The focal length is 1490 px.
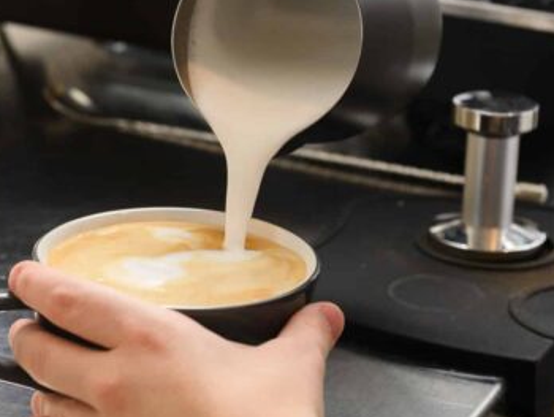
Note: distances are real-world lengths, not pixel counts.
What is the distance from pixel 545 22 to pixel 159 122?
1.17ft

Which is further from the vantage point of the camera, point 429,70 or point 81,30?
point 81,30

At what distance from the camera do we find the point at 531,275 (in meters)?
1.04

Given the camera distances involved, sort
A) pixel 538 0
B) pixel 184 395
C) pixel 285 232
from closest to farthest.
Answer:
pixel 184 395, pixel 285 232, pixel 538 0

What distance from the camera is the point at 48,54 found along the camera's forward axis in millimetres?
1544

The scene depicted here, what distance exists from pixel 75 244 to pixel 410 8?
0.28 meters

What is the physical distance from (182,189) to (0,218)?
0.16m

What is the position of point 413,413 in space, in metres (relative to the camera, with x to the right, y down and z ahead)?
(0.08, 0.12, 0.88)

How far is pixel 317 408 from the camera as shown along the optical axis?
2.51 feet

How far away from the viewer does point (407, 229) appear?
1116 millimetres

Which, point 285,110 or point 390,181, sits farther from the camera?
point 390,181

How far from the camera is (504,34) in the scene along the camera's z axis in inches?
49.2

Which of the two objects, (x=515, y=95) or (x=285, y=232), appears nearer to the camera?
(x=285, y=232)

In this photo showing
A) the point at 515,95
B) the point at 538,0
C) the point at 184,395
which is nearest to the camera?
the point at 184,395

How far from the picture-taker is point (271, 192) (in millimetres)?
1214

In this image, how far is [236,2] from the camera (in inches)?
38.7

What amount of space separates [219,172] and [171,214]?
0.35 metres

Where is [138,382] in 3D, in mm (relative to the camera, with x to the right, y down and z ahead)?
(-69, 87, 741)

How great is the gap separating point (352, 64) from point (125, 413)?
0.97 ft

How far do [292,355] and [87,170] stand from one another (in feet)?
1.66

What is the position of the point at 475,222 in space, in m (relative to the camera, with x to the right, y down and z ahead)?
(0.14, 0.01, 1.08)

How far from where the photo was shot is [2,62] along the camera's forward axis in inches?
59.8

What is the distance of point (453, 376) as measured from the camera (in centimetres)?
93
